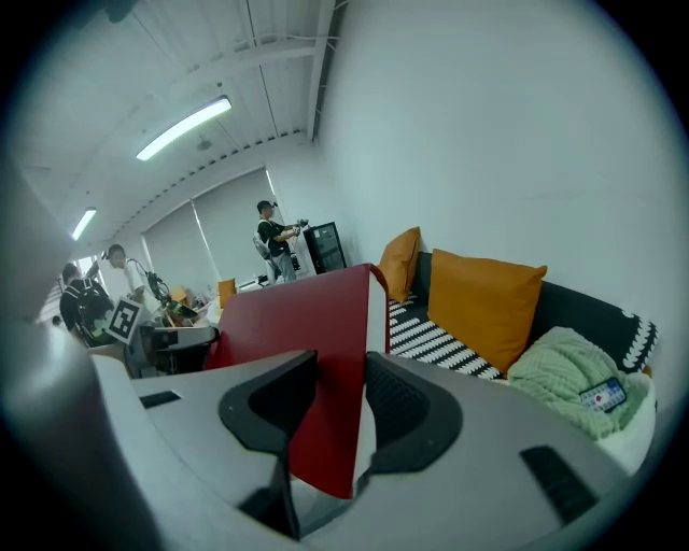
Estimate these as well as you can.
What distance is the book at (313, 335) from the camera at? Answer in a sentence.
I'd say 0.120 metres.
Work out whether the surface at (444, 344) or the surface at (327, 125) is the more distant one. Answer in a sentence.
The surface at (327, 125) is more distant.
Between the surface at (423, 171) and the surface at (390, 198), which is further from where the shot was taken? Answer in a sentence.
My answer is the surface at (390, 198).
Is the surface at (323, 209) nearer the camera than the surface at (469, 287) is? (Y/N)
N.
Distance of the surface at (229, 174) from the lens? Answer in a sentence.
I'd say 2.471 metres.
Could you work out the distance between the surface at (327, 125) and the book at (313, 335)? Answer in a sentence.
That's roughly 2.697 metres.
